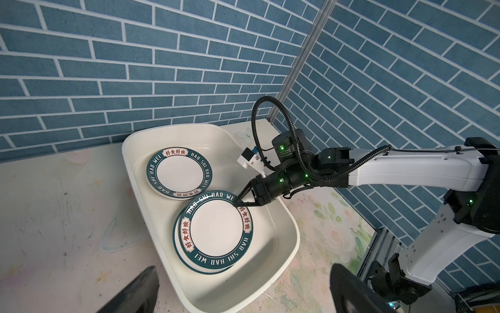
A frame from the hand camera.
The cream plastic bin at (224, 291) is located 35.0 cm from the end effector's fingertips.
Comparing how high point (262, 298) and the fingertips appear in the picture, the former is lower.
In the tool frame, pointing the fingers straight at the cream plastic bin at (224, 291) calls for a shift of 3.7 cm to the left and 30.3 cm down.
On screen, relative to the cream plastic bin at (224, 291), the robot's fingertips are higher.
